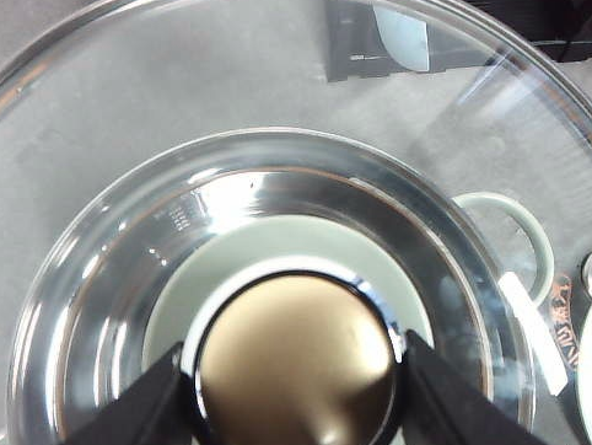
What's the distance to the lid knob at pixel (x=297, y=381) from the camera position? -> About 10.3 centimeters
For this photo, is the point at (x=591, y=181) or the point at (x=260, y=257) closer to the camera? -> The point at (x=260, y=257)
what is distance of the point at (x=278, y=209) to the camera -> About 17.2 centimeters
